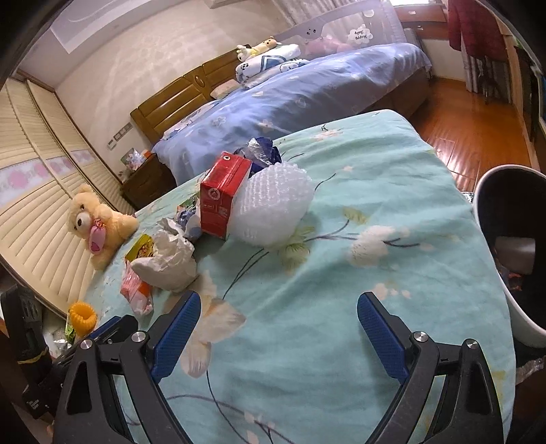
Input: How far apart, point to point, are the blue wrapper located at (260, 152) and the surface at (217, 290)?
Output: 17.7 cm
Input: Which is the closer of the two, the blue wrapper located at (260, 152) or the surface at (217, 290)?
Output: the surface at (217, 290)
Input: What's the depth to the red carton located at (220, 192)?
Output: 16.4 cm
Input: The surface at (263, 123) further away than the surface at (370, 320)? Yes or no?
Output: yes
Input: Which of these is closer to the viewer: the surface at (223, 293) or the surface at (191, 168)?
Output: the surface at (223, 293)
